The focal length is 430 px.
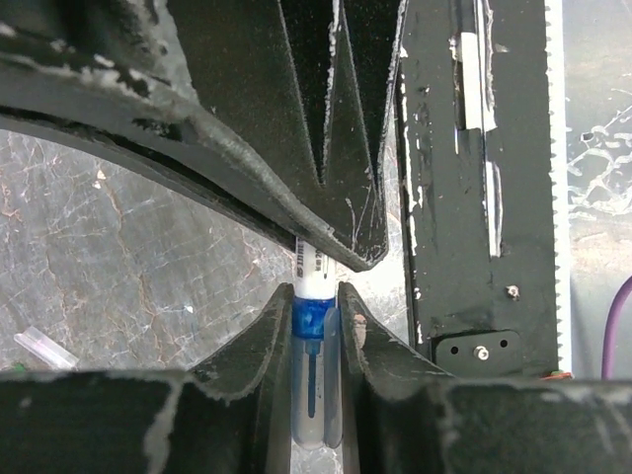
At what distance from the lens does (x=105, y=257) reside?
0.299m

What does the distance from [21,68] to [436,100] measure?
0.308 meters

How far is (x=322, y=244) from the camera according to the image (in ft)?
0.340

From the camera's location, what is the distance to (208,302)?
309 millimetres

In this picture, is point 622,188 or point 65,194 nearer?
point 65,194

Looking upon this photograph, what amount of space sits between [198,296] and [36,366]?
123mm

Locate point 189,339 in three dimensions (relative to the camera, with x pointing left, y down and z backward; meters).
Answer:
(0.092, 0.074, -0.310)

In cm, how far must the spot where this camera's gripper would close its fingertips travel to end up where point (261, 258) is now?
16.5

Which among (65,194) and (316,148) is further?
(65,194)

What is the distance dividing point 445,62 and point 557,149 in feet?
0.358

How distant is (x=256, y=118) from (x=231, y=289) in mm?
248

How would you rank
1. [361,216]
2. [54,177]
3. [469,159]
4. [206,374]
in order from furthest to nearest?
[469,159] → [54,177] → [361,216] → [206,374]

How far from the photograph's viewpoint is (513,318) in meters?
0.330

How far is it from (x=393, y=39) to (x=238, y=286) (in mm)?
241

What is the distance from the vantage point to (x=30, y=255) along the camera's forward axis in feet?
0.962

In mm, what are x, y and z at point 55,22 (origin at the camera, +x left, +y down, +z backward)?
(28, -23, -46)

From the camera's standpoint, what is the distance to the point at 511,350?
328mm

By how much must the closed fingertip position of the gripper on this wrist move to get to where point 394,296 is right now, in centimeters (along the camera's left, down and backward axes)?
(-5.9, 2.6, -17.4)

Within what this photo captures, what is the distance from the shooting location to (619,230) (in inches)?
13.14

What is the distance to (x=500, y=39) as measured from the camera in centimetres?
31.1

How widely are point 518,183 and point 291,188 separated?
285 mm

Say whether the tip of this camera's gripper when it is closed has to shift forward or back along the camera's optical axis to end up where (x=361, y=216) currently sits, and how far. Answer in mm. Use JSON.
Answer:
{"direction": "back", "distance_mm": 38}

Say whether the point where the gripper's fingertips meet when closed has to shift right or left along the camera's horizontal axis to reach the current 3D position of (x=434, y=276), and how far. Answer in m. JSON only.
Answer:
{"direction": "right", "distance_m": 0.090}

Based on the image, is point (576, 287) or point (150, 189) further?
point (576, 287)

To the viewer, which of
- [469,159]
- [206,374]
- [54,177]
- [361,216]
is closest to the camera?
[206,374]

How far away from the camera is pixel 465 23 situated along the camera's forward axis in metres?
0.308

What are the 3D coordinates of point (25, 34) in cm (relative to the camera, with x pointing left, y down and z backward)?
(2.7, -1.9, -4.0)
